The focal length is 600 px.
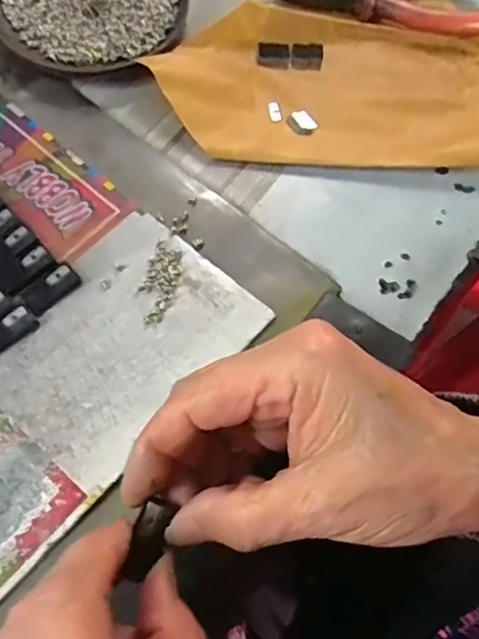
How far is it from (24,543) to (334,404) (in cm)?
14.2

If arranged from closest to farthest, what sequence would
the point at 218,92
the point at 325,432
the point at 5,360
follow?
the point at 325,432 → the point at 5,360 → the point at 218,92

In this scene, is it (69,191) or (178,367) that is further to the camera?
(69,191)

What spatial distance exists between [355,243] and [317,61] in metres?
0.13

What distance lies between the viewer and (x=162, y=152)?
12.81 inches

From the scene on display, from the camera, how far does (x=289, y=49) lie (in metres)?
0.36

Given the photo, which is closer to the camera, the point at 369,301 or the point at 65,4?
the point at 369,301

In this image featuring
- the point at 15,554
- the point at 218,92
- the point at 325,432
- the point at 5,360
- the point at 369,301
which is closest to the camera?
the point at 325,432

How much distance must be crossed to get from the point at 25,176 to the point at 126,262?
0.250 ft

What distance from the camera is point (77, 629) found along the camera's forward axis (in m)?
0.14

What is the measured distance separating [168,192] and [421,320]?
5.62 inches

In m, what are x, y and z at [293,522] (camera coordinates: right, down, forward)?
(0.016, 0.061, 0.178)

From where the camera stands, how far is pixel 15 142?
0.32m

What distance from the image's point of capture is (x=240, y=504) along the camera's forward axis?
7.16 inches

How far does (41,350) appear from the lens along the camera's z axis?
270 mm

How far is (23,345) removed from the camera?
0.27 meters

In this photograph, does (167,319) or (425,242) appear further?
(425,242)

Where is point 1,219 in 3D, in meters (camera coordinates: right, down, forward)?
(-0.119, -0.050, 0.297)

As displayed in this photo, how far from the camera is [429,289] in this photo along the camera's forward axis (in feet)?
0.97

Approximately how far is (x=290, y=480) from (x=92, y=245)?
0.551 feet

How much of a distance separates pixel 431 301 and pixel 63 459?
0.612 feet

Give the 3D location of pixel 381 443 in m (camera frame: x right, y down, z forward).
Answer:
(0.042, 0.037, 0.177)

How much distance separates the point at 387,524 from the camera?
179 mm
